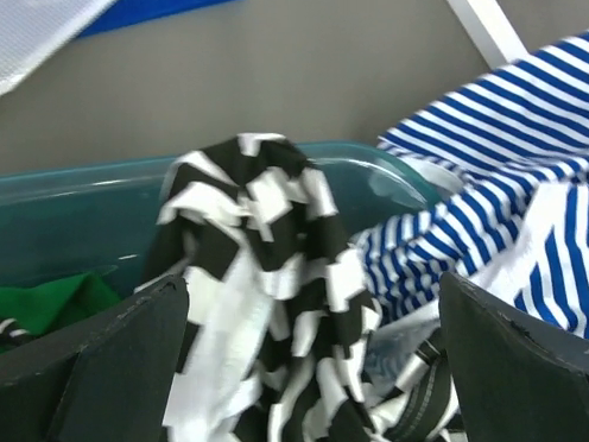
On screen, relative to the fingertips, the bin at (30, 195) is higher.
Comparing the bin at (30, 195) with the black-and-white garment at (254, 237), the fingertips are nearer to the black-and-white garment.
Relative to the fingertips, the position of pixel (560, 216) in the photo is higher.
